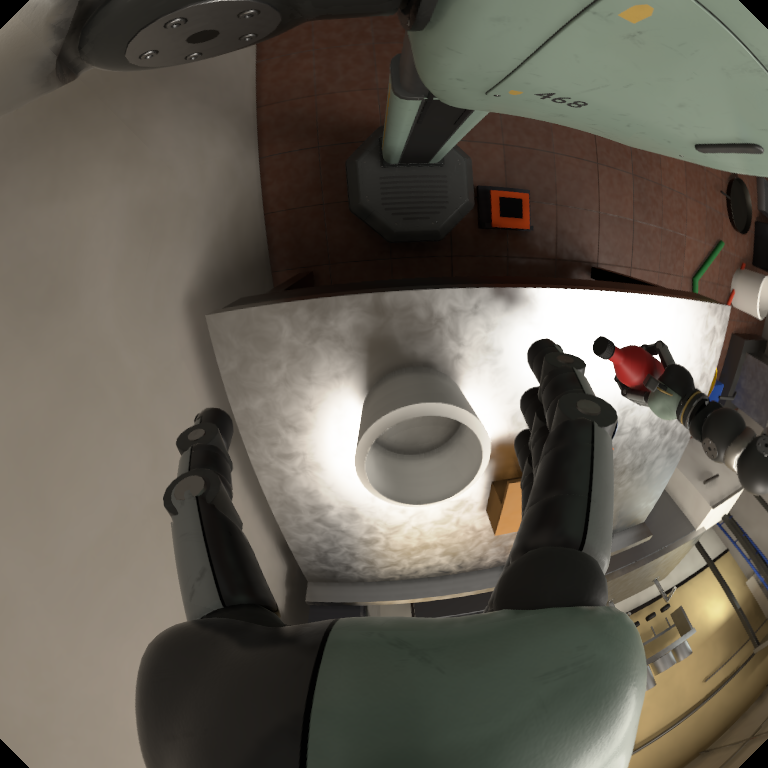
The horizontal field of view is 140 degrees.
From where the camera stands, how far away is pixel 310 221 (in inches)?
52.72

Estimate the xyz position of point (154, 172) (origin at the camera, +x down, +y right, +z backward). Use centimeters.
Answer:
(-52.0, -56.5, -50.3)

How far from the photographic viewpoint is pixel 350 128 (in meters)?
1.131

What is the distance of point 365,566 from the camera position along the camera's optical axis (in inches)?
43.43

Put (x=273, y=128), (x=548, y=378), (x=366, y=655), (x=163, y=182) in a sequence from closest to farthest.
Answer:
(x=366, y=655), (x=548, y=378), (x=163, y=182), (x=273, y=128)

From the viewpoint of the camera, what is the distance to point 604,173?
1185mm

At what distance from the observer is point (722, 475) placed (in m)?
1.618

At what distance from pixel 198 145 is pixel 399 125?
634 millimetres

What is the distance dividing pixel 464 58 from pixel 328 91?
1.587m

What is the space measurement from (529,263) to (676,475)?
2431 millimetres

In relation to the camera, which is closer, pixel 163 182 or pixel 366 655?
pixel 366 655

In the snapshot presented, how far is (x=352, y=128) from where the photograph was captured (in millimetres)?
1131

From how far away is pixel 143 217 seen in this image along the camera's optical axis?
19.85 inches

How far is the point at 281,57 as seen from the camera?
2.946 ft

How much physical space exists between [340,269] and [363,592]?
147.6cm

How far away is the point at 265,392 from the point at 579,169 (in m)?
1.850

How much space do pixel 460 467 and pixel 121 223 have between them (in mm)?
951

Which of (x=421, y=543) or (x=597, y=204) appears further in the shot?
(x=597, y=204)

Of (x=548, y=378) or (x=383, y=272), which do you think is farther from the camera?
(x=383, y=272)

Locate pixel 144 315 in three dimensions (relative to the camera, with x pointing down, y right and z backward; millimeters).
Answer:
(-153, -536, -552)

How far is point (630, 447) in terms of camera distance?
88.7 cm

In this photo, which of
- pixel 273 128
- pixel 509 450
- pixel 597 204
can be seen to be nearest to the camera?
pixel 509 450

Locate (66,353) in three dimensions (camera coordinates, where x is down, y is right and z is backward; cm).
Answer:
(-5.1, -52.9, -33.2)
